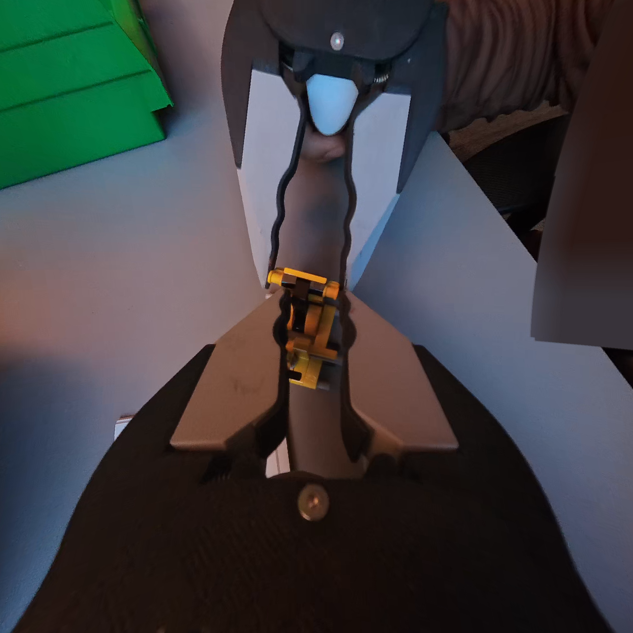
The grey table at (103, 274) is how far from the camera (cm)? 19.3 centimetres
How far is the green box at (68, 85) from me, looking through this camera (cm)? 17.0 centimetres
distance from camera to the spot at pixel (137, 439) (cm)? 6.4 centimetres
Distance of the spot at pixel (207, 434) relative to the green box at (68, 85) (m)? 0.243 metres
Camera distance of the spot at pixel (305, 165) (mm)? 221 millimetres
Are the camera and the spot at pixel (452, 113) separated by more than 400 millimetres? no
